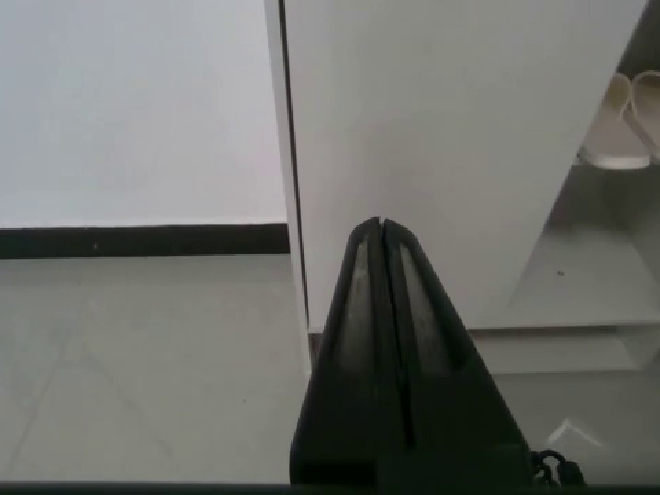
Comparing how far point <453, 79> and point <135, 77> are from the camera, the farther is point <135, 77>.
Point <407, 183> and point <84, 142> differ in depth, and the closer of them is point <407, 183>.
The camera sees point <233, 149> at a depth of sixty-five centimetres.
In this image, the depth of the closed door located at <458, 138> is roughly thirty-five centimetres.
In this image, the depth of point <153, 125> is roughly sixty-three centimetres.
